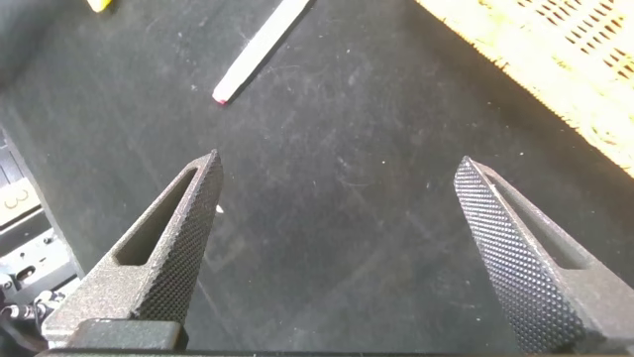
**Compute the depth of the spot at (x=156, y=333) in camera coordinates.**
about 6.4 cm

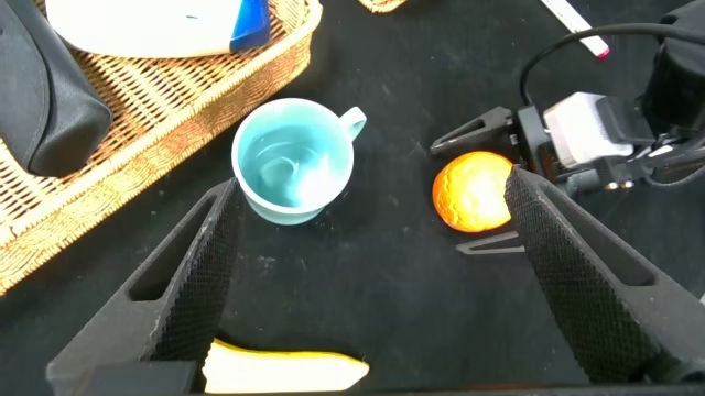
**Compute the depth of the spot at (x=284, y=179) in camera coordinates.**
about 31.8 cm

